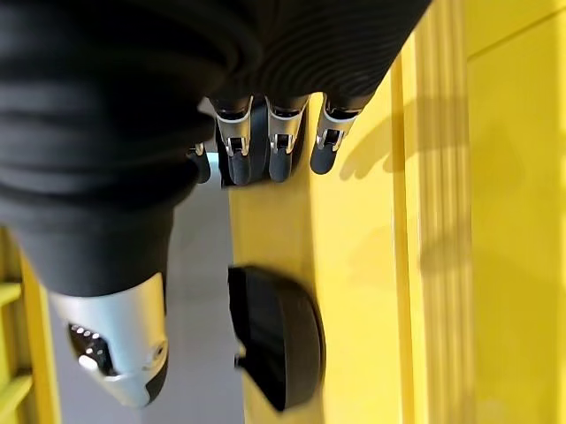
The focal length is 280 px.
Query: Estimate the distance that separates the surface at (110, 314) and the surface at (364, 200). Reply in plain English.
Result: Between the surface at (110, 314) and the surface at (364, 200), the distance is 21.2 cm.
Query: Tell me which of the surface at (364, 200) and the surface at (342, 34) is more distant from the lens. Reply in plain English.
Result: Between the surface at (364, 200) and the surface at (342, 34), the one lying at greater depth is the surface at (364, 200).
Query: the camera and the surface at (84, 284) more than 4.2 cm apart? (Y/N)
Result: Y
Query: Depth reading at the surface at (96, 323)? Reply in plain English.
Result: In camera coordinates, the surface at (96, 323) has a depth of 6.9 cm.
